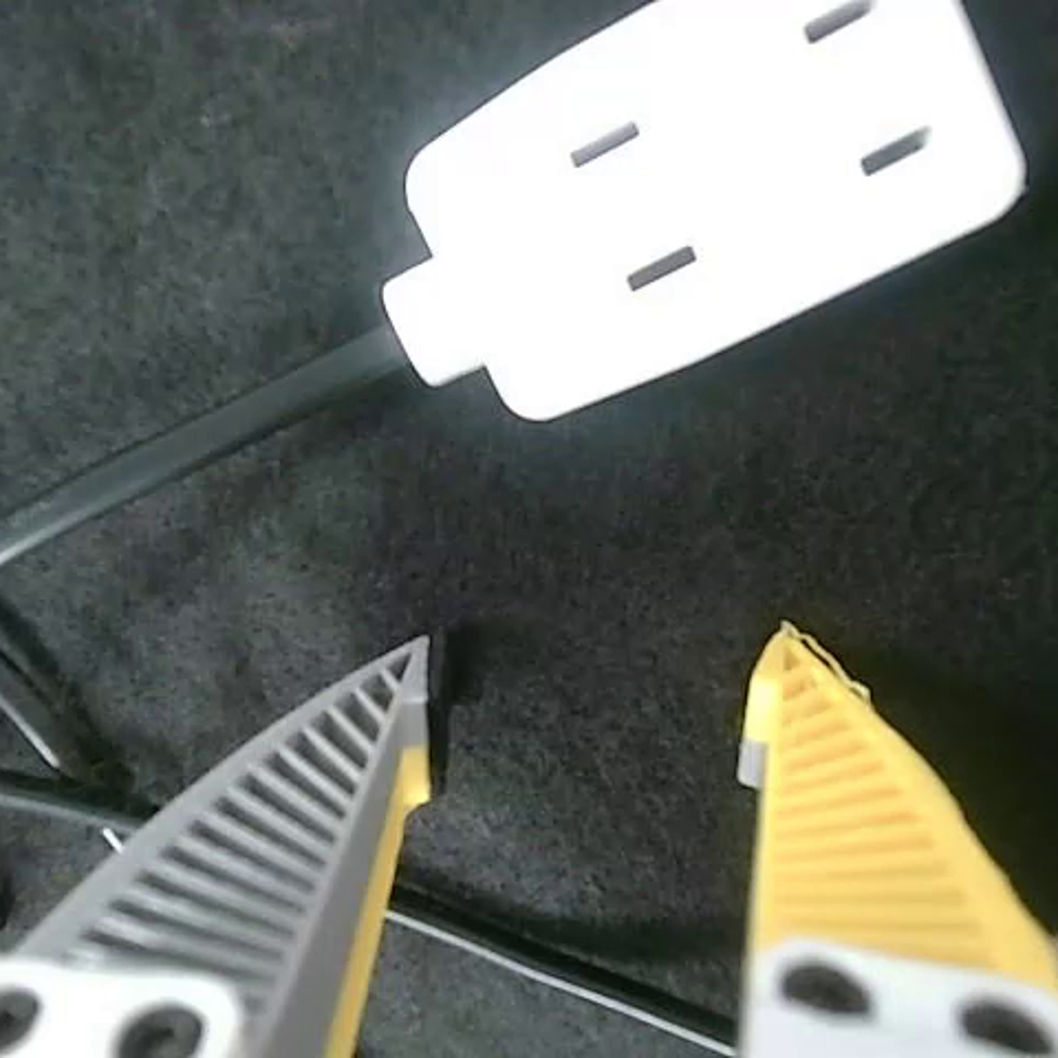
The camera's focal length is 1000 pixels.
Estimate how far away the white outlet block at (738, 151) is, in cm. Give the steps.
True size ≈ 5.7 cm
Edge pixels: (390, 316), (974, 41)
Size in the image = √((974 − 390)² + (316 − 41)²) = 646 px
Depth = focal length × true size ÷ size in the image = 1000 × 5.7 ÷ 646 = 8.8 cm
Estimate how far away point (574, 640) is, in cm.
12.5
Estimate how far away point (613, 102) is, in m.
0.090
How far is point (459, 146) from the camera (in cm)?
9.3
